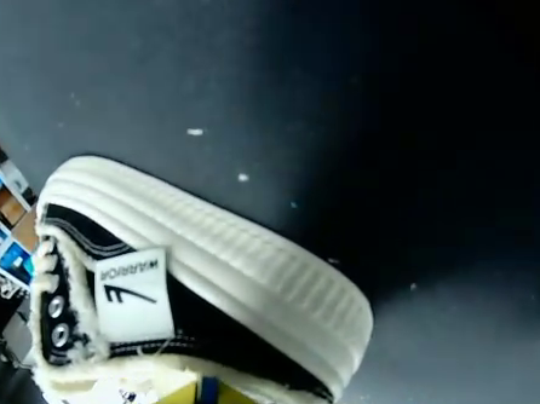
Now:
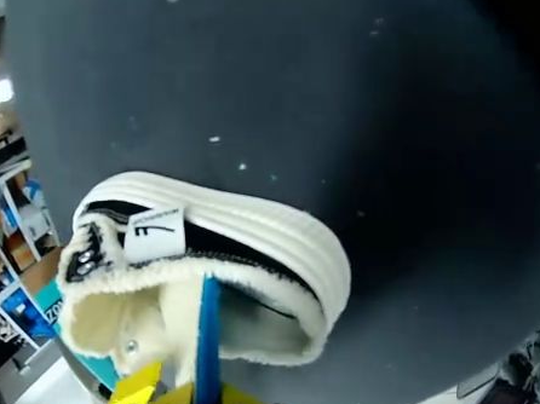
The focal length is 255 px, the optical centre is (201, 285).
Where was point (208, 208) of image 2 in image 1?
[195, 250]
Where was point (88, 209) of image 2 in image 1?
[48, 215]
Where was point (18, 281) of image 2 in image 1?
[11, 236]
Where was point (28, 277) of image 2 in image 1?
[20, 230]
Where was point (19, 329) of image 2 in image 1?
[20, 282]
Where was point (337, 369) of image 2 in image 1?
hidden
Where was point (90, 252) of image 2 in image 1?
[59, 300]
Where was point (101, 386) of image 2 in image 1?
hidden
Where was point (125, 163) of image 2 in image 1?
[83, 148]
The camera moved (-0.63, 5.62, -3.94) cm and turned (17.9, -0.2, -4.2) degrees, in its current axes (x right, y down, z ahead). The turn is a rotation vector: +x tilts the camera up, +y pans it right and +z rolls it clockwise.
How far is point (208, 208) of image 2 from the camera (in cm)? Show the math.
In image 1: (195, 250)
Lens distortion: small
Without the rotation = (195, 250) rotated by (-17.9, 0.2, 4.2) degrees = (196, 330)
Parallax in y = 330 - 208 = 122 px
Pixels from centre = 330 - 285 = 45 px
Depth = (focal length * move down - pixels from centre * move ahead) / parallax = (255 * 5.62 - 45 * (-3.94)) / 122 = (1433.1 - (-177.3)) / 122 = 1610.4 / 122 = 13.2 cm
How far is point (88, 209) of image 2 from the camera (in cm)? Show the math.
In image 1: (48, 215)
Lens distortion: too large to triangulate
Estimated depth ~ 19.5 cm
